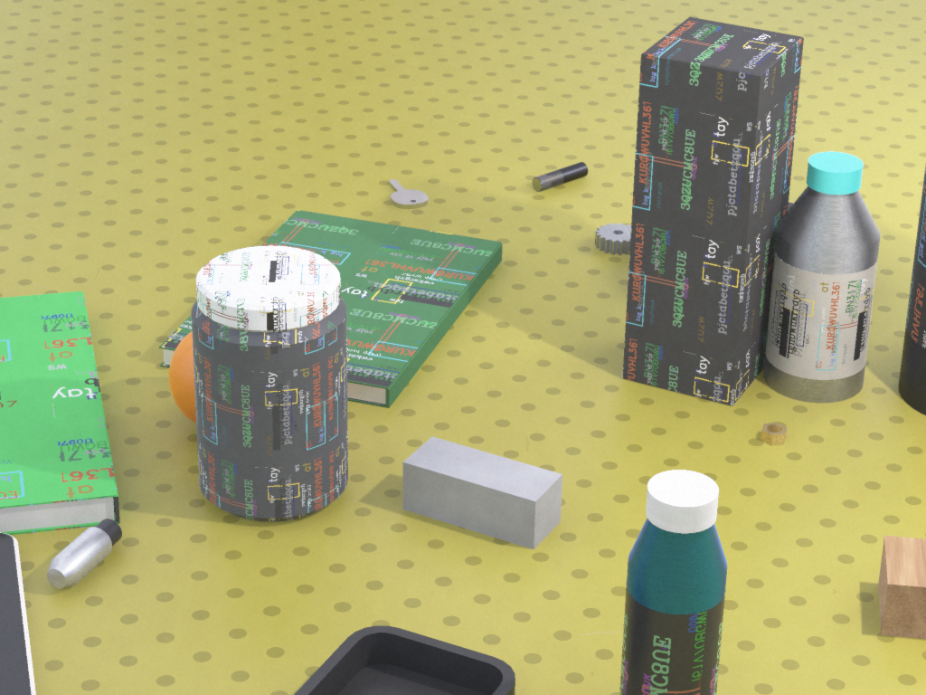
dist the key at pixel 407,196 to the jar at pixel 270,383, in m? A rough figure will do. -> 0.4
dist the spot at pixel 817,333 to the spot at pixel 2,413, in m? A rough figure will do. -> 0.5
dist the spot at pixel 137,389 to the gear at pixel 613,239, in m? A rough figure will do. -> 0.3
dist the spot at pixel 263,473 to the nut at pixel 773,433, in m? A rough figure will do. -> 0.3
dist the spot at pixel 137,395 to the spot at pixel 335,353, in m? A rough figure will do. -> 0.2
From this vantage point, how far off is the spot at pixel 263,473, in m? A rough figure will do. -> 1.1
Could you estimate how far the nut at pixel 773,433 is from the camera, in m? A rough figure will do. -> 1.2
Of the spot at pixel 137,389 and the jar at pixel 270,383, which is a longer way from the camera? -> spot at pixel 137,389
